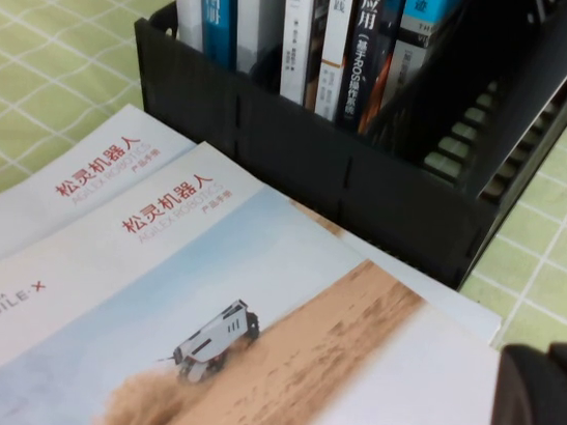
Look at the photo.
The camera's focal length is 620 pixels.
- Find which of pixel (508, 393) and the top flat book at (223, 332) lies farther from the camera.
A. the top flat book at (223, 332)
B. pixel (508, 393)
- A
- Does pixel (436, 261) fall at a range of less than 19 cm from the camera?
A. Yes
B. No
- B
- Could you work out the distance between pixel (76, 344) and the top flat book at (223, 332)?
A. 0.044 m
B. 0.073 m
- B
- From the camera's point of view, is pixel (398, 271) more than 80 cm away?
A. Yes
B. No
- B
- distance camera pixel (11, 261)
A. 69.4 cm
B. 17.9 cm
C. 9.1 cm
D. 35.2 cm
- D
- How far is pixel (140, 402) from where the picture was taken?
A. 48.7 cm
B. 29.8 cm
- B
